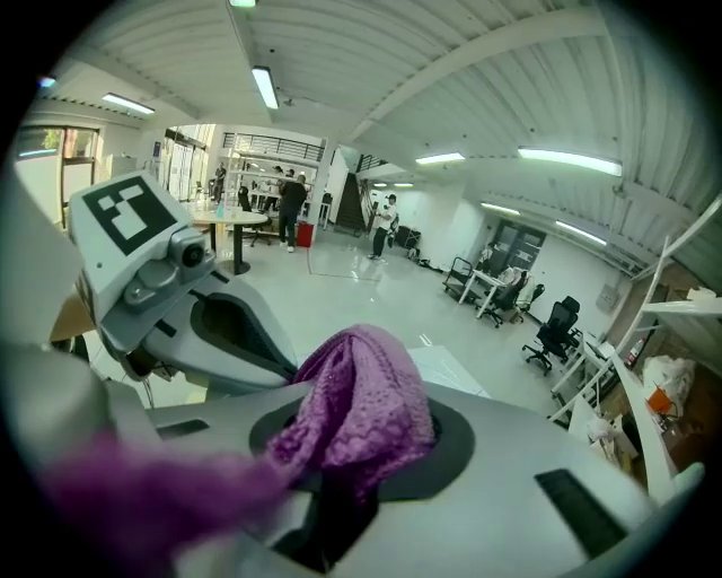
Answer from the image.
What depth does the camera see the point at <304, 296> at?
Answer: about 6.9 feet
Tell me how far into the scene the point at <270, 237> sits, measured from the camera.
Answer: about 12.5 feet
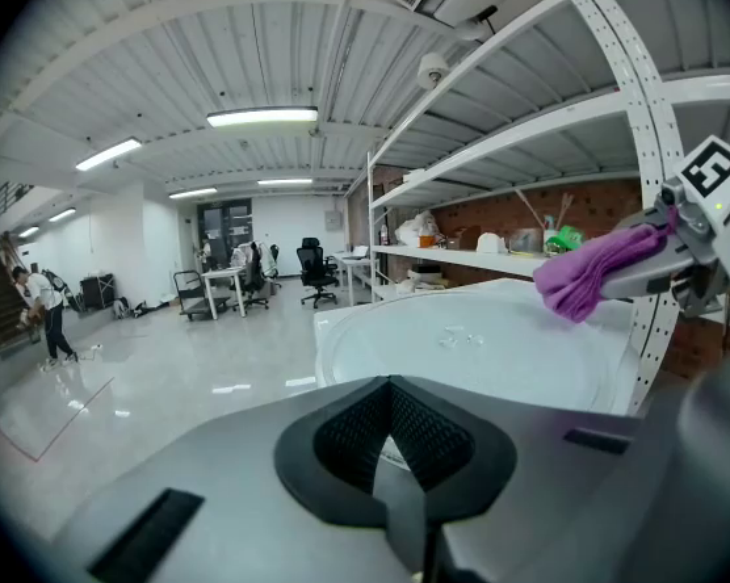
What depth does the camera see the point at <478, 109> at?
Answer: about 2.5 feet
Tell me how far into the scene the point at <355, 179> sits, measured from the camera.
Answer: about 15.3 feet
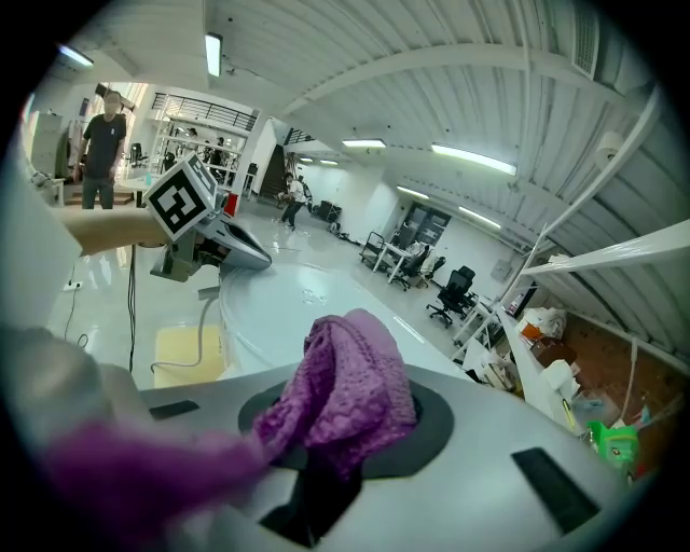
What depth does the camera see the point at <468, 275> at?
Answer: about 9.7 feet
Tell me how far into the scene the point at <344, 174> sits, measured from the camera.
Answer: about 17.4 feet
